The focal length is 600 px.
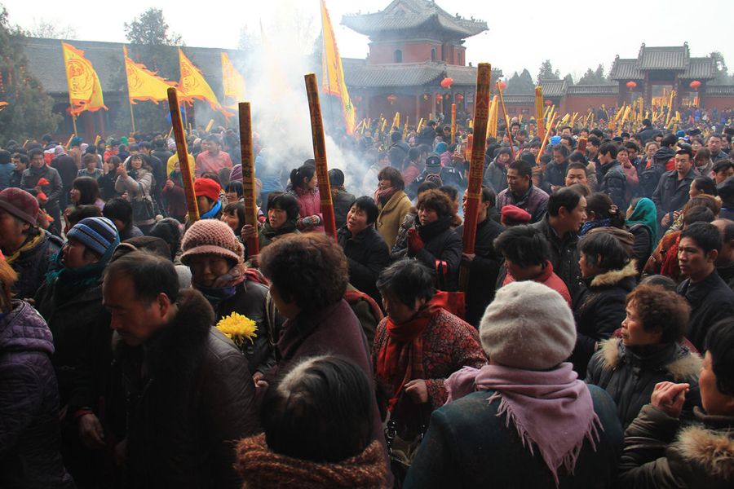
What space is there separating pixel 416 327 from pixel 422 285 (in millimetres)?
181

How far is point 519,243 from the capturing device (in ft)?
9.82

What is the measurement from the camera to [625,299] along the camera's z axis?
290 centimetres

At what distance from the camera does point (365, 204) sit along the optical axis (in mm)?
4012

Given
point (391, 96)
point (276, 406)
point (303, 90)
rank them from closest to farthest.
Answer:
point (276, 406)
point (303, 90)
point (391, 96)

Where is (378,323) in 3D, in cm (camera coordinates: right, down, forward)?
(6, 39, 299)

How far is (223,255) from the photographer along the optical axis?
2.71m

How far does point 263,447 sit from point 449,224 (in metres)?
2.83

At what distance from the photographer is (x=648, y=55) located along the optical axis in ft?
128

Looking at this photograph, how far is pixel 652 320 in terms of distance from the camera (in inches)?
87.5

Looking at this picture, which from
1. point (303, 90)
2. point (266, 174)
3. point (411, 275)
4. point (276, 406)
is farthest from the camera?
point (303, 90)

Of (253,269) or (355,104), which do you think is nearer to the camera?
(253,269)

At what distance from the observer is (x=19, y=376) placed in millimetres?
2088

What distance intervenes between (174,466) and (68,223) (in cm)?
341

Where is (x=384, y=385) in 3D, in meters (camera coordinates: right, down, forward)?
(0.08, 0.62, 2.63)

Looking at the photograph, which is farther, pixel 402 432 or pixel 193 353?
pixel 402 432

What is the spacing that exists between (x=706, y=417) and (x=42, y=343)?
2.19 meters

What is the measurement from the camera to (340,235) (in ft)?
14.2

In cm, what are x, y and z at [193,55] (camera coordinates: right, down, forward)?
(-933, -1020, 3209)

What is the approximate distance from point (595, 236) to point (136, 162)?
7.10m

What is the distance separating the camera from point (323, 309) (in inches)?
83.9

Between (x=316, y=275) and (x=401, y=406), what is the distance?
830 millimetres

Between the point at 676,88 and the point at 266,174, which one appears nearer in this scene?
the point at 266,174
